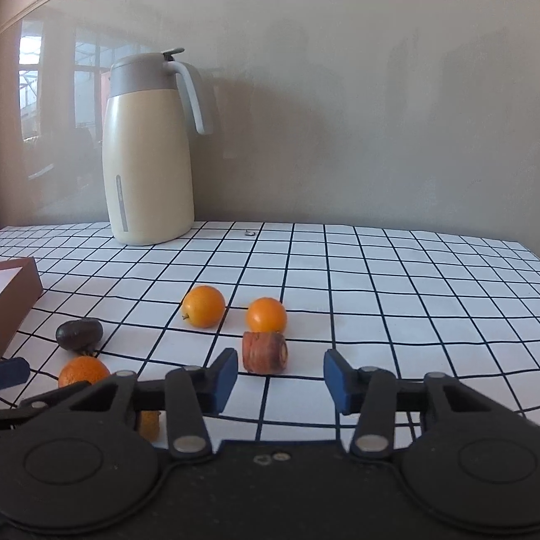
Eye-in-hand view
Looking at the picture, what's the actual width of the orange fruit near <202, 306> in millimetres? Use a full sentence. The real width of the orange fruit near <202, 306> is roughly 35 mm.
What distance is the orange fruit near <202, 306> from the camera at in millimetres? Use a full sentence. In camera coordinates, the orange fruit near <202, 306> has a depth of 241 mm.
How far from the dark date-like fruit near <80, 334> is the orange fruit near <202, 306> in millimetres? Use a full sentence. In the real scene, the orange fruit near <202, 306> and the dark date-like fruit near <80, 334> are separated by 104 mm, point to point.
